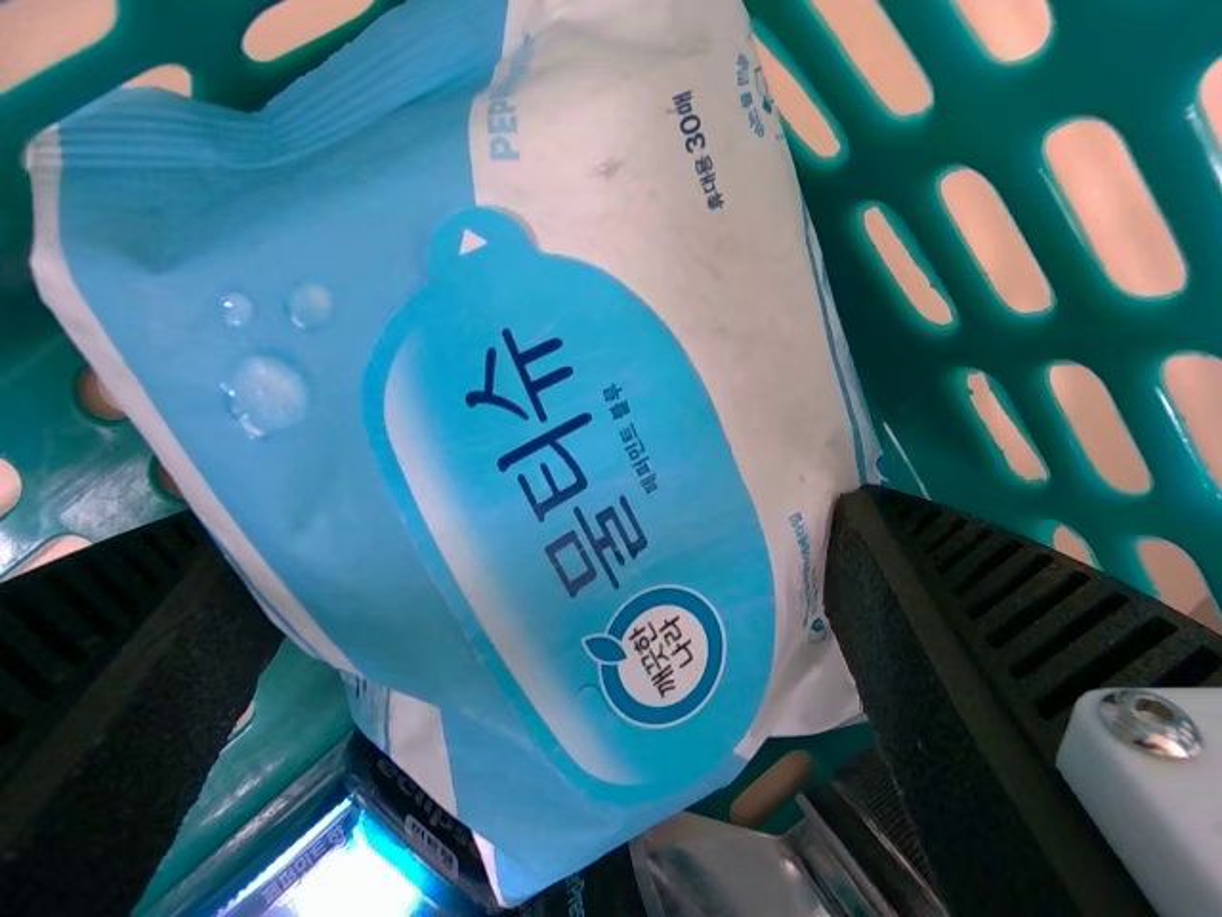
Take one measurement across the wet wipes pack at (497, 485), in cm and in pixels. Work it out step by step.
Actual span: about 11.7 cm
Endpoints: (358, 39), (610, 847)
Span in pixels = sqrt((610 - 358)^2 + (847 - 39)^2) = 846 px
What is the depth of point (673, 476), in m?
0.10
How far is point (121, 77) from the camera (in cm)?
8.6
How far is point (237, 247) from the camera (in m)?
0.08
